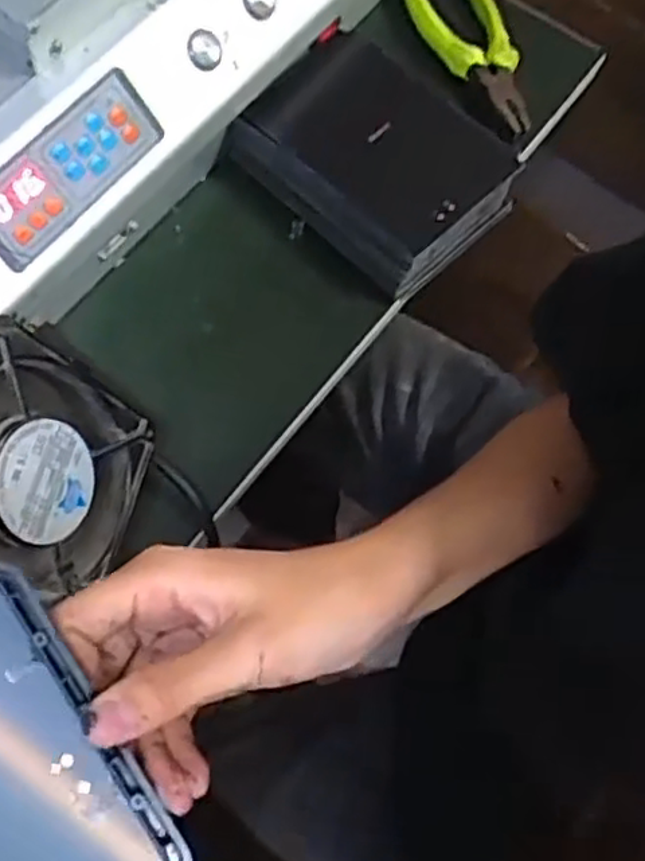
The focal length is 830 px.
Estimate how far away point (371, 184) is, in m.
0.505
